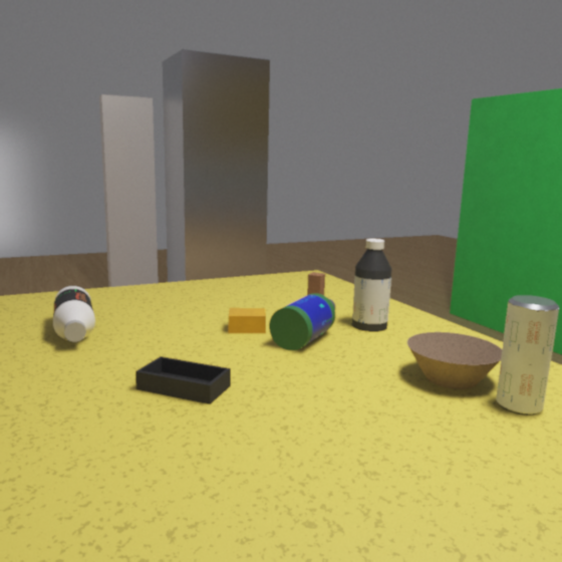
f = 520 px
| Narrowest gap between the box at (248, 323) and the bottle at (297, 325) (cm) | 3.4 |
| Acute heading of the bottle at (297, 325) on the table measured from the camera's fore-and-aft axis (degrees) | 28 |
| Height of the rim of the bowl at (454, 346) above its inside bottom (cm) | 3.8 |
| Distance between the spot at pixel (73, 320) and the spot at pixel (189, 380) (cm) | 25.4 |
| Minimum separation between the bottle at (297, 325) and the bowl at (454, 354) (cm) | 14.4 |
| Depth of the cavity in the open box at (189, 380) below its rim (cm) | 2.1 |
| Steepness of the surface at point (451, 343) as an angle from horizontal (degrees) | 58 |
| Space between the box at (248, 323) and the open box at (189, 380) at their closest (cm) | 18.5 |
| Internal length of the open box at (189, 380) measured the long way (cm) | 9.6 |
